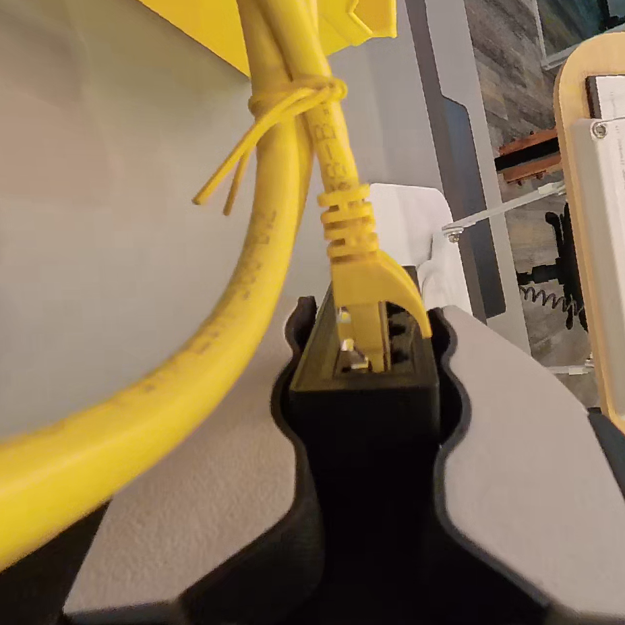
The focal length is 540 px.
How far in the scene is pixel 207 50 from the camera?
34.8cm

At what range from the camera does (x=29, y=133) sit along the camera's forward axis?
25.6cm

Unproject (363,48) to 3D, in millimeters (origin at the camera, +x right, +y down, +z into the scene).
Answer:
(49, -230, 495)

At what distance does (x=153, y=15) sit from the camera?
1.052ft

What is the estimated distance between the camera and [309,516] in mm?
74

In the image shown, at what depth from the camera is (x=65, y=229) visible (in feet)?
0.852

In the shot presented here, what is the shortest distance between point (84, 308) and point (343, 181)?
7.80 inches

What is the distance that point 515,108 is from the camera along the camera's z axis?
3166 millimetres

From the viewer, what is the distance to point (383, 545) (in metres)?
0.091

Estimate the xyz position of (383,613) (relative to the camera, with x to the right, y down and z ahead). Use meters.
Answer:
(0.013, 0.055, 0.094)

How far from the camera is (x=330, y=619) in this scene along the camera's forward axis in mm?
96

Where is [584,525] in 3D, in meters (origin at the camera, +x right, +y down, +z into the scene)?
(0.037, 0.029, 0.067)

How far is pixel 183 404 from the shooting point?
0.066 meters
